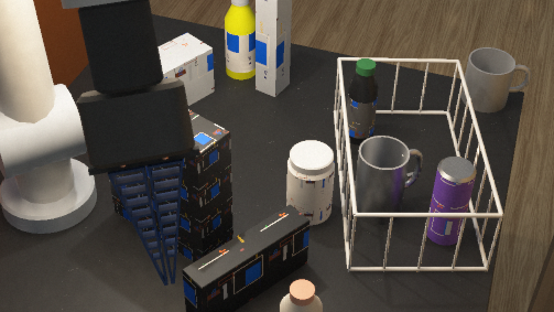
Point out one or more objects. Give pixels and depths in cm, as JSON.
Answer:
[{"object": "mug", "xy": [381, 182], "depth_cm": 116.6}, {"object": "can", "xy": [451, 198], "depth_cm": 112.7}, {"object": "jar", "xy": [311, 180], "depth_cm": 115.4}]

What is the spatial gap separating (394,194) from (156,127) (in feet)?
1.893

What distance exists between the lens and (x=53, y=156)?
3.740 ft

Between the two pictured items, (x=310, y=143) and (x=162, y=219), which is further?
(x=310, y=143)

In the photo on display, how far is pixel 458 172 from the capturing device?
1.114 meters

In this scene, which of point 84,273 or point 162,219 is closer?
point 162,219

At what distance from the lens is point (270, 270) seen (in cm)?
111.0

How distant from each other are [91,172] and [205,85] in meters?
0.746

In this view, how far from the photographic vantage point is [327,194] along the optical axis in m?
1.187

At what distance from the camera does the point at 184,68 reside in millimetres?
1369

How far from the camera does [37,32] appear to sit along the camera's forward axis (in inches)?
42.35

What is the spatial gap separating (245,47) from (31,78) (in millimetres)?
448

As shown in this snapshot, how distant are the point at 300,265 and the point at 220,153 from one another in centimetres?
20.9

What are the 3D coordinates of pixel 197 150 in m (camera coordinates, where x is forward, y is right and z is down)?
(0.705, -0.066, -0.005)

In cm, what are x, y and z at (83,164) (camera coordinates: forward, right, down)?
(126.1, -28.7, 1.3)

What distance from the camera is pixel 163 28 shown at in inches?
62.97

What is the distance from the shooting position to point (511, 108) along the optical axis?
1436 mm
